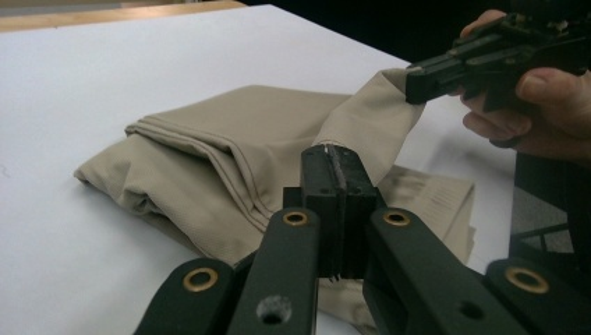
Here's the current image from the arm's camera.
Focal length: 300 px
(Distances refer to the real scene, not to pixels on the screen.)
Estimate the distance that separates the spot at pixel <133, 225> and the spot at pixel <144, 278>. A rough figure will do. 35 millimeters
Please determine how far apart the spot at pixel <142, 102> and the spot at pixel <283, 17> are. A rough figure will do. 391 millimeters
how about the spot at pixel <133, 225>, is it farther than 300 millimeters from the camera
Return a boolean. false
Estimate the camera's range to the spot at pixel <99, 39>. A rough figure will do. 346 millimeters
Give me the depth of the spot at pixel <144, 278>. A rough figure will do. 154 millimeters
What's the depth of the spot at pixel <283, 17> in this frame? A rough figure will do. 566 millimeters
